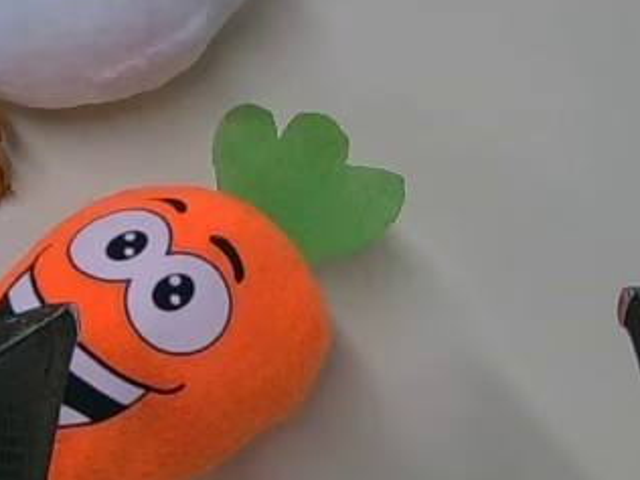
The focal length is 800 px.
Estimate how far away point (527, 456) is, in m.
0.193
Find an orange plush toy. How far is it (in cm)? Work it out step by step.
Location: (191, 284)
Edges: (119, 195), (269, 424)
Apparent span = sqrt((269 - 119)^2 + (424 - 195)^2) = 274 px
True span ≈ 6.0 cm
Distance = focal length * true span / apparent span = 800 * 6.0 / 274 = 17.5 cm
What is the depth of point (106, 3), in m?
0.198
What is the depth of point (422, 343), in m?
0.204
